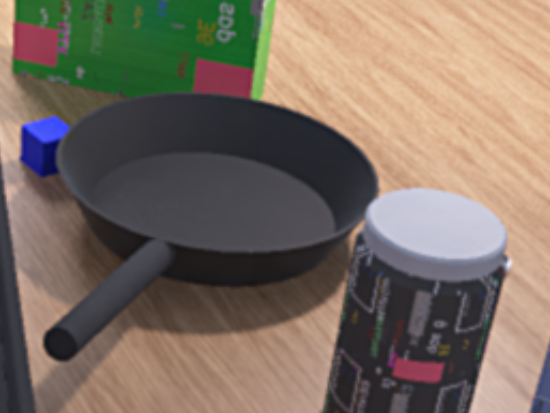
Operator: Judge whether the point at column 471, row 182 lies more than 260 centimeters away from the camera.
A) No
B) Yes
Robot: A)
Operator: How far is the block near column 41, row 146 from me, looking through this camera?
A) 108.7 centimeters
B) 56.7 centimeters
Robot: A)
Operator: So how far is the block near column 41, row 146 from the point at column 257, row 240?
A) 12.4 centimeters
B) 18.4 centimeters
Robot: B)
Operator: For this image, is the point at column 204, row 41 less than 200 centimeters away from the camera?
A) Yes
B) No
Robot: A)
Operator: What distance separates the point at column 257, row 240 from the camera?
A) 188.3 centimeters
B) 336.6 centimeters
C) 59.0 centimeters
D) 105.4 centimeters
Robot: D)
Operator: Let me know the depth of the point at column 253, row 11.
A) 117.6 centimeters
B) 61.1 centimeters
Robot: A)
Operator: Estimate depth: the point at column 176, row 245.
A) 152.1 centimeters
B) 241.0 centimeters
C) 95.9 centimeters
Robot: C)
